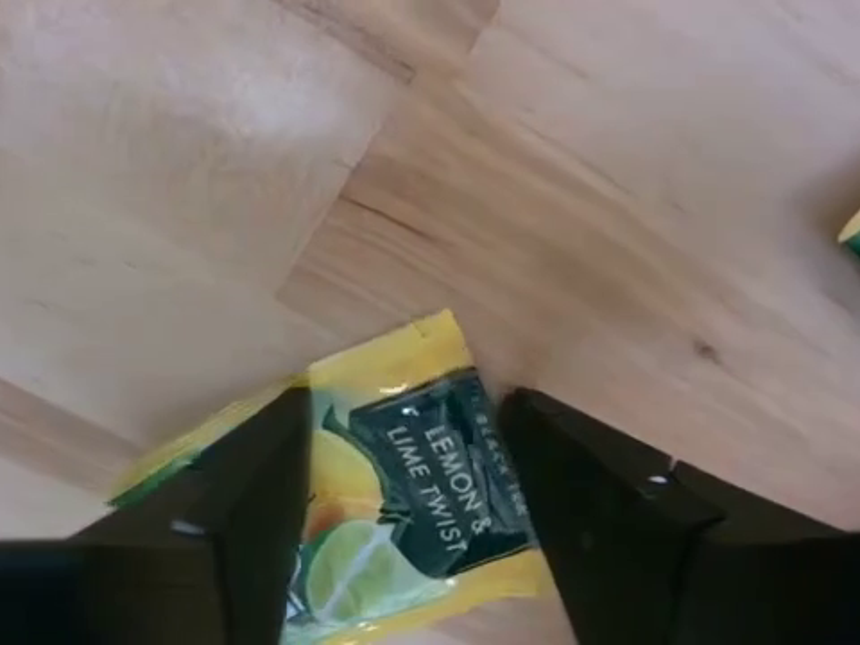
I need to move sideways to line up with the green-yellow lemon sachet at column 416, row 520, and the move is 0.2 cm to the left.
In the gripper frame, the vertical correction needed to align with the green-yellow lemon sachet at column 416, row 520 is 2.0 cm down.
